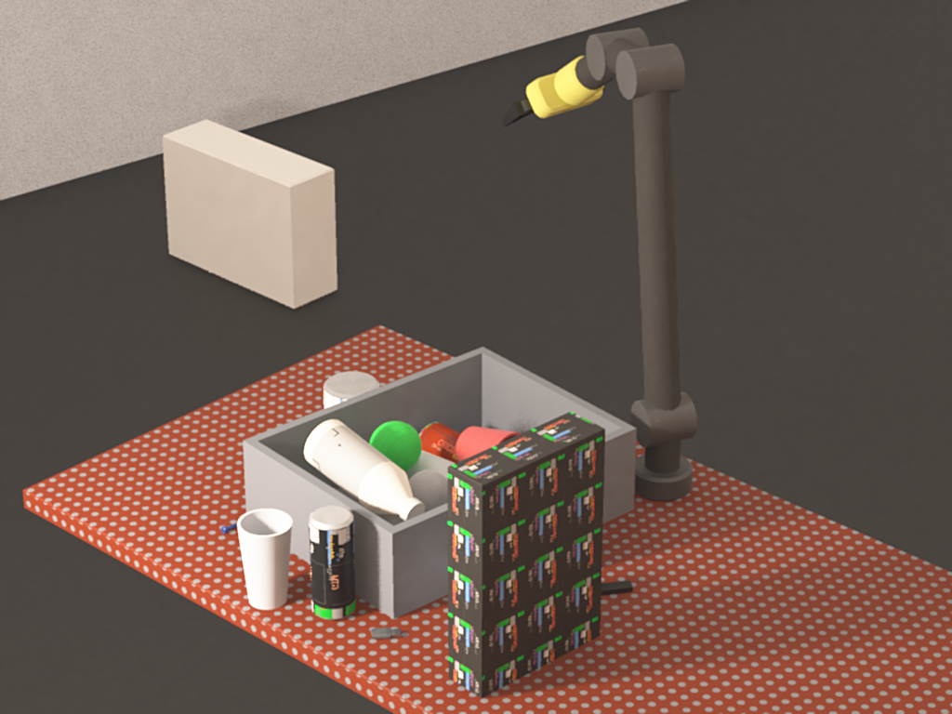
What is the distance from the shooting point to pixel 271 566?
124.95 inches

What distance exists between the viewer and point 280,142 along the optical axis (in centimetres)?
653.2

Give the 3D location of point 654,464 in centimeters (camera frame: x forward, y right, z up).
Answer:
(342.9, 23.3, -14.0)

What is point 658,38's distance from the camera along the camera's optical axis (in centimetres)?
718.4

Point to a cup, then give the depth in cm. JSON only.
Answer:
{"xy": [266, 556], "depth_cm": 316.4}

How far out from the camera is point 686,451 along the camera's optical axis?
16.896 feet

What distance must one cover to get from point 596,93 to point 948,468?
1.80 m

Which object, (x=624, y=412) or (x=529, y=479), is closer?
(x=529, y=479)

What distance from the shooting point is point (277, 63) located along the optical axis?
660.1 centimetres

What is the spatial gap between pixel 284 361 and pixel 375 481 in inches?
90.60

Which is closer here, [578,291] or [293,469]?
[293,469]

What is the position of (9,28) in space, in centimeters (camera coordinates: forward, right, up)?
(606.6, -107.1, 75.5)

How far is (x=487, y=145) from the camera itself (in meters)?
6.52

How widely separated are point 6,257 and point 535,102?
2626 millimetres

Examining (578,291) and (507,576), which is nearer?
(507,576)

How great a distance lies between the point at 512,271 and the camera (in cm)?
587.7

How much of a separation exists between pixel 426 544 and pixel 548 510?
231 millimetres

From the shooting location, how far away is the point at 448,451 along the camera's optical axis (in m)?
3.46
